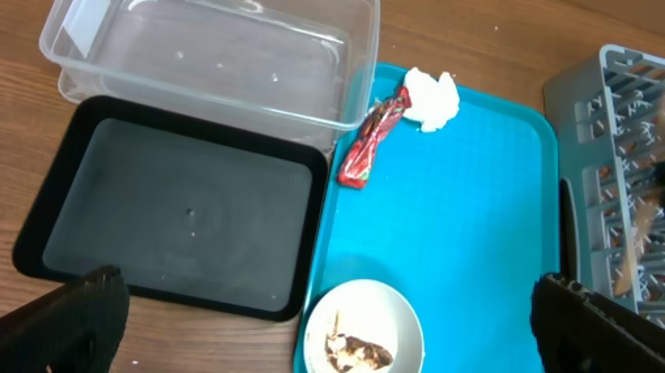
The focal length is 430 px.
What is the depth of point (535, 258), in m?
0.53
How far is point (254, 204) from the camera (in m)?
0.47
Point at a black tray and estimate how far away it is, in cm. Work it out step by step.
Location: (180, 197)
Edge pixels: (44, 181), (313, 234)
Span in pixels = sqrt((313 - 44)^2 + (234 - 181)^2) = 274 px
True span: about 27.2 cm
Depth = focal length * true span / span in pixels = 430 * 27.2 / 274 = 42.7 cm
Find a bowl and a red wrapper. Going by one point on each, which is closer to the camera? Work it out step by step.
Bowl: at (363, 309), depth: about 44.5 cm
Red wrapper: at (358, 164), depth: about 49.8 cm
Comparison: 44.5 < 49.8
Closer to the camera: bowl
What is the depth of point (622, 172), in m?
0.49
